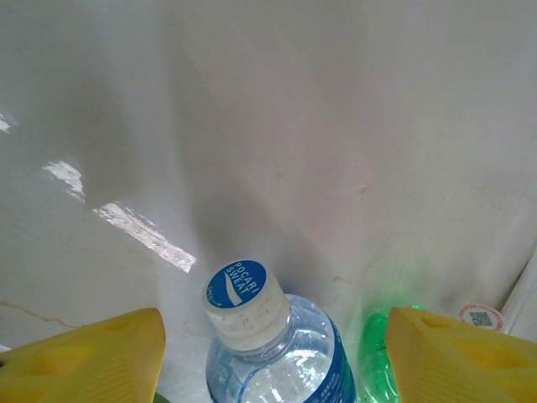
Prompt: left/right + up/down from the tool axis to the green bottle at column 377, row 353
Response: Right: 60 mm, then down: 88 mm

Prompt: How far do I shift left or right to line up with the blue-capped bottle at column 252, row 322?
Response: Left: 7 mm

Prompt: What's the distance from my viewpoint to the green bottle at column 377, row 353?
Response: 188 mm

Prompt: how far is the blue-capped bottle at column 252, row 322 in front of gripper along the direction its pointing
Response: 18 mm

